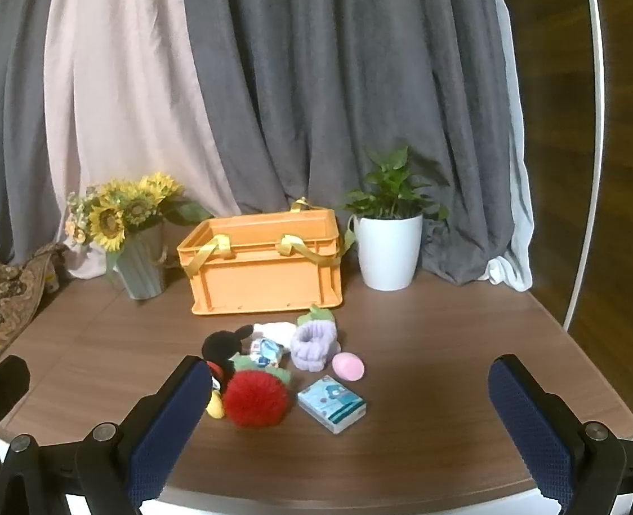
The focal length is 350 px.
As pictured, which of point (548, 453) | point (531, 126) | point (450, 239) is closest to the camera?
point (548, 453)

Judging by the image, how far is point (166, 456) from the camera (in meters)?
0.075

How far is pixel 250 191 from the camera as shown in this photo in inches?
33.55

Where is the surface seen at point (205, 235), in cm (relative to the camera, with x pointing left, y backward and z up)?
(23.5, -71.0, 4.6)

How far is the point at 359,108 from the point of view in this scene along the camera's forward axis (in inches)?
28.29

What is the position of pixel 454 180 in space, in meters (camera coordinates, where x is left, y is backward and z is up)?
(-0.287, -0.674, 0.161)

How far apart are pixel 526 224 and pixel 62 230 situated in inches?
47.17

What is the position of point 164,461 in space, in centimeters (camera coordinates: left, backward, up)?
(4.1, -7.3, -5.3)

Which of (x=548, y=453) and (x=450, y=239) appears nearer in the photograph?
(x=548, y=453)

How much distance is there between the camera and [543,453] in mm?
63

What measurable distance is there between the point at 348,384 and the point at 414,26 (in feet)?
2.141

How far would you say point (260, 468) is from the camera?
1.106 feet

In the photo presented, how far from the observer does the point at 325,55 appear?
0.610 m

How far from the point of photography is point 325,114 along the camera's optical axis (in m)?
0.667

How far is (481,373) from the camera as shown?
43.8 cm

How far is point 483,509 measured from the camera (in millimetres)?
276

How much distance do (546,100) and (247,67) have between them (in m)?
0.614

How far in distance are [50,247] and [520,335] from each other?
114.5cm

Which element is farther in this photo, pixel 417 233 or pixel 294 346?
pixel 417 233

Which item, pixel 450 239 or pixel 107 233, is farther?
pixel 450 239

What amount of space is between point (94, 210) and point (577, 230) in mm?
875

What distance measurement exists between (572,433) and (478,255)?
0.650m

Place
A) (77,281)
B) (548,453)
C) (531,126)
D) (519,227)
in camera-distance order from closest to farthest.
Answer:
(548,453) → (531,126) → (519,227) → (77,281)
